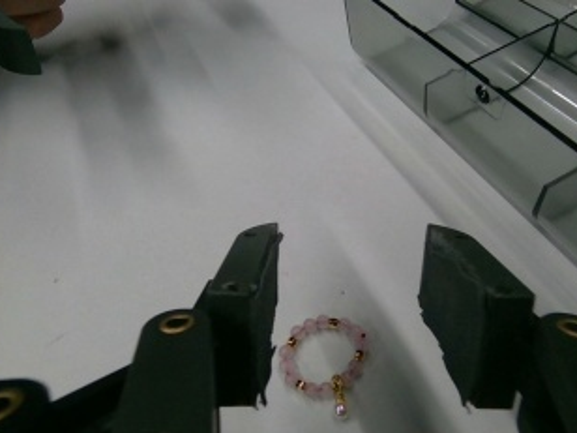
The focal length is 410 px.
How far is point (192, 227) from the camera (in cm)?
17.0
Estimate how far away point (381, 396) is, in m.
0.120
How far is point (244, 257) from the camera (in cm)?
8.0
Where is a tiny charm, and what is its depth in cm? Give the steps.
Location: (321, 390)
Endpoints: (282, 349), (360, 375)
Apparent span = sqrt((360 - 282)^2 + (375 - 349)^2) = 82 px
Physical span: about 2.6 cm
Depth = focal length * physical span / apparent span = 410 * 2.6 / 82 = 13.0 cm
